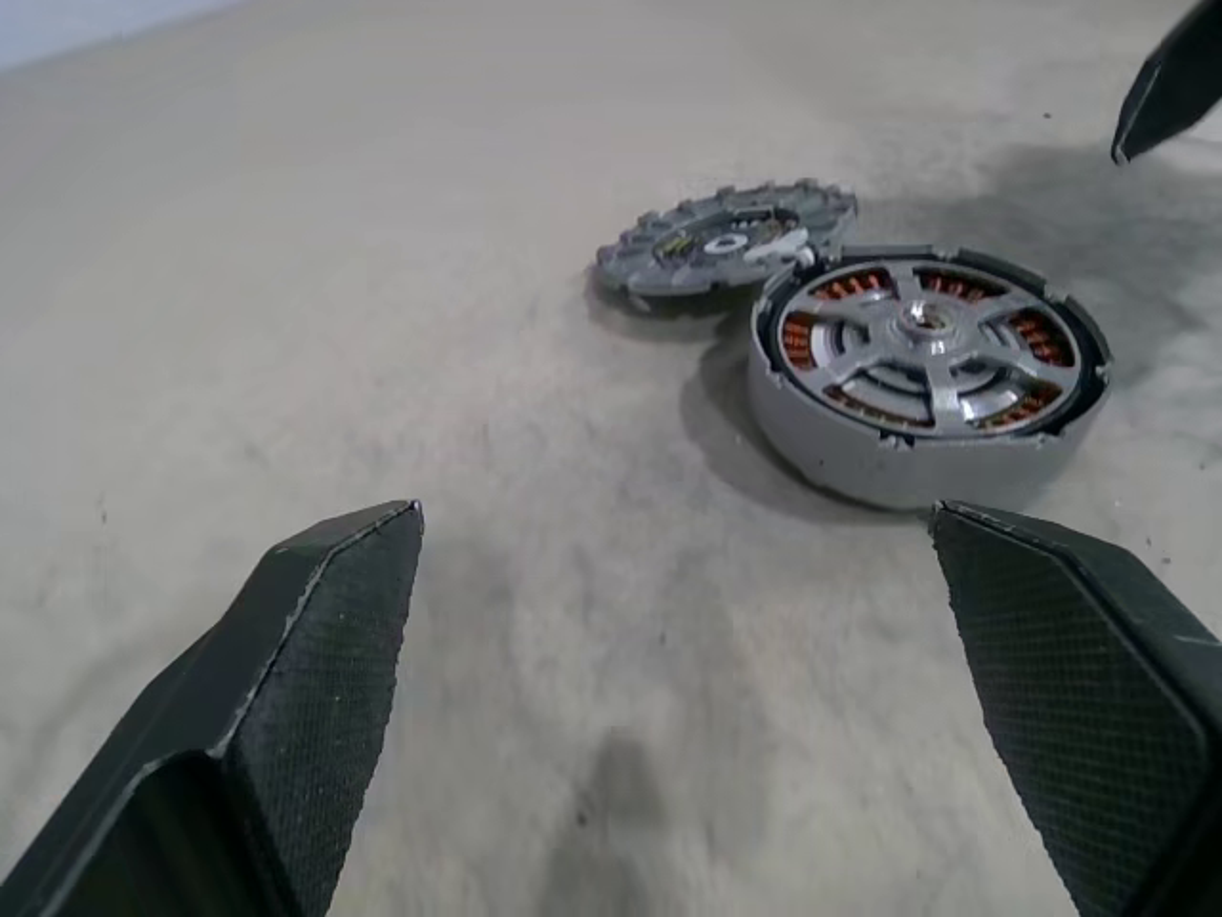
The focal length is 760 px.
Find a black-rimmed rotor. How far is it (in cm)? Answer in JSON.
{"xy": [930, 344], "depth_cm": 20.7}
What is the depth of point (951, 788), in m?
0.15
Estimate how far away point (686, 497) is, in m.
0.21
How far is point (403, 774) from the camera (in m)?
0.16
